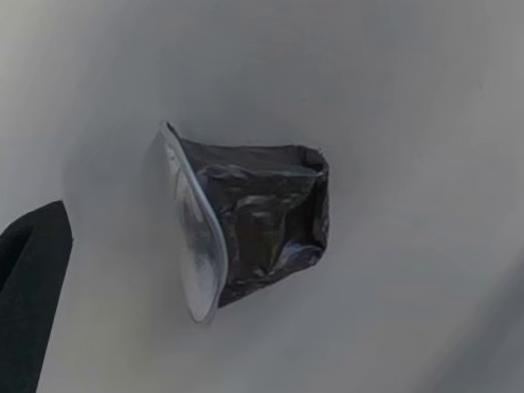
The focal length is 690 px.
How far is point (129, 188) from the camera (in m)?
0.130
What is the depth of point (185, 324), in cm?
14.8
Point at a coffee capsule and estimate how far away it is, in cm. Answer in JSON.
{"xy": [248, 218], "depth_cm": 11.1}
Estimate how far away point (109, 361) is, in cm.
15.3
